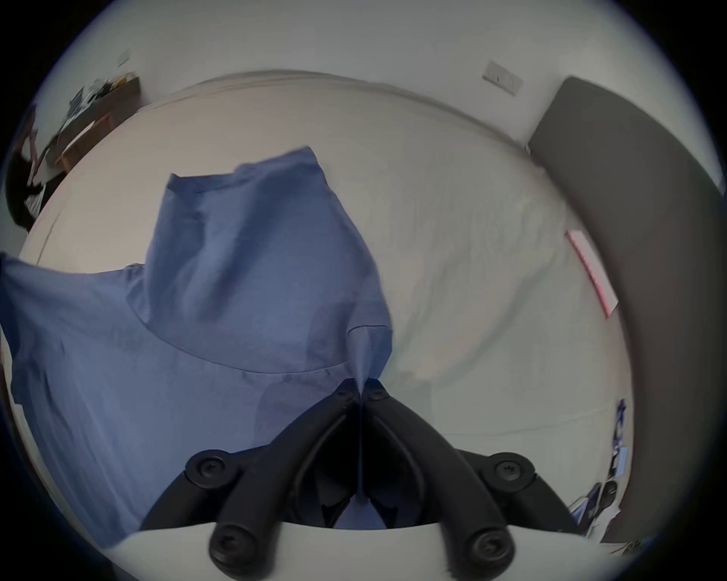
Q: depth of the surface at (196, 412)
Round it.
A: about 10cm
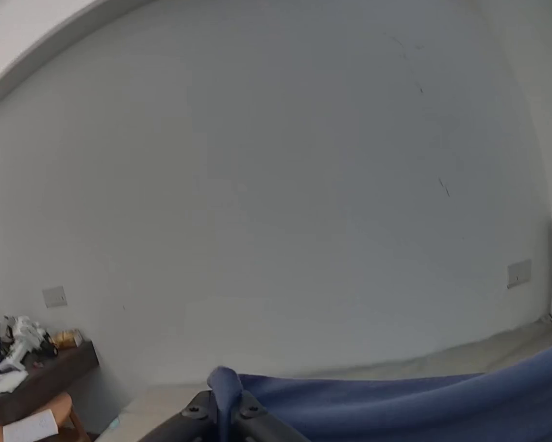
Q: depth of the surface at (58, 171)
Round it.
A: about 103cm
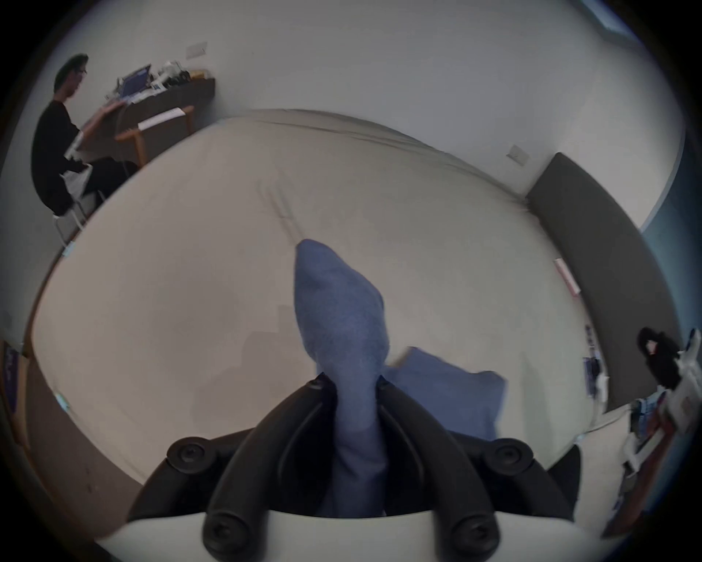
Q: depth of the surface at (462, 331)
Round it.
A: about 34cm
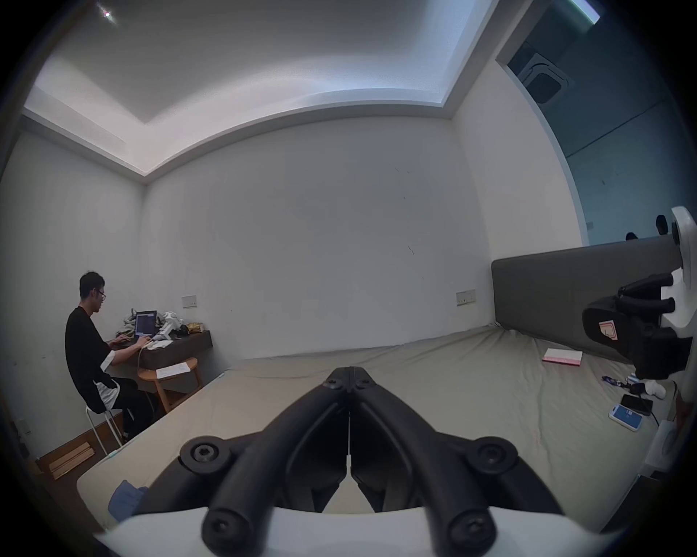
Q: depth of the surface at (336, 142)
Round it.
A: about 140cm
